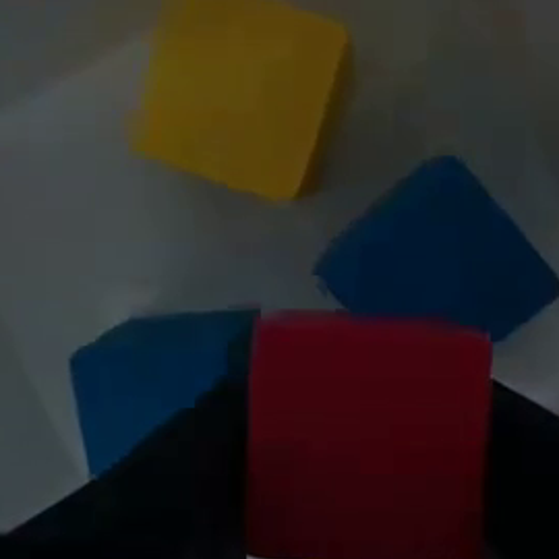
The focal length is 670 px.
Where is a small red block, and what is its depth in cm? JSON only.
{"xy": [369, 388], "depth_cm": 7.9}
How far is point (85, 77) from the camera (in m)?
0.15
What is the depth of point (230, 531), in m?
0.08
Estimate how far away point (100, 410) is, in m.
0.12
